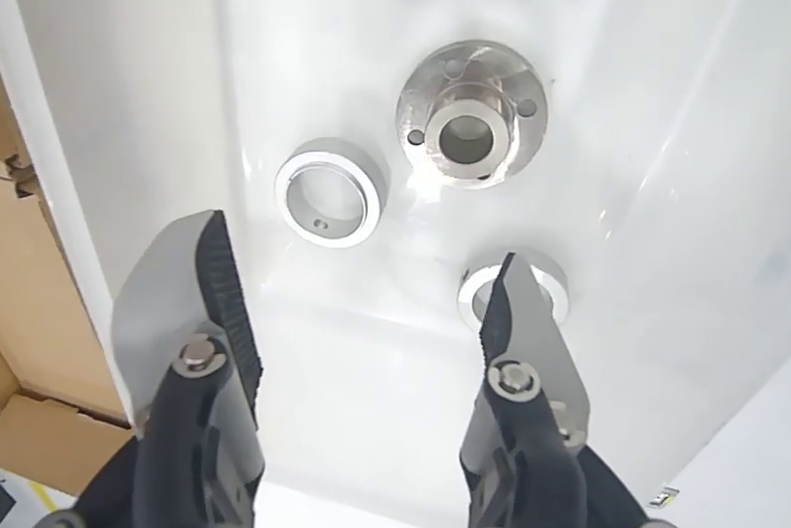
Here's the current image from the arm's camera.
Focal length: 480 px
- A robot computes the horizontal offset from the silver flanged metal hub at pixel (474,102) to the metal flanged bushing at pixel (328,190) in image pixels, with x increasing rightward. Is that offset negative or positive?
(1) negative
(2) positive
- 1
- Were this image turned on its side clockwise, would the silver flanged metal hub be shown below or above the metal flanged bushing?
(1) below
(2) above
- 1
